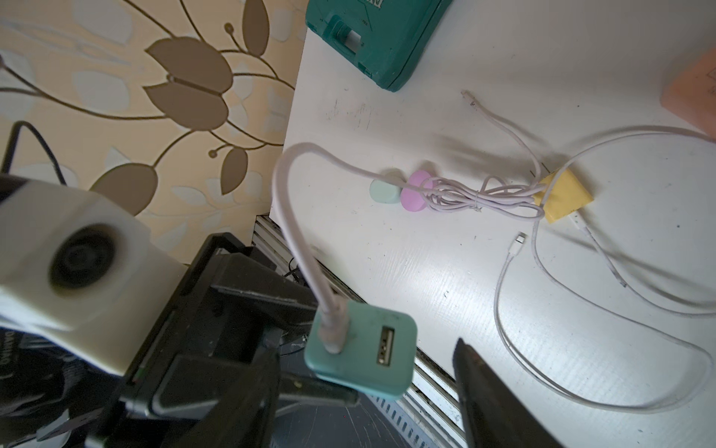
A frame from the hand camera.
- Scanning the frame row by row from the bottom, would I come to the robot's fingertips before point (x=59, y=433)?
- no
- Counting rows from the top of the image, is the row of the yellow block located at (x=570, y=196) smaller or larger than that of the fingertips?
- smaller
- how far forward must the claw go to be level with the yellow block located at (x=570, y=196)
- 17 cm
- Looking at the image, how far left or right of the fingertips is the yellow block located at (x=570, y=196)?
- 21 cm to the right
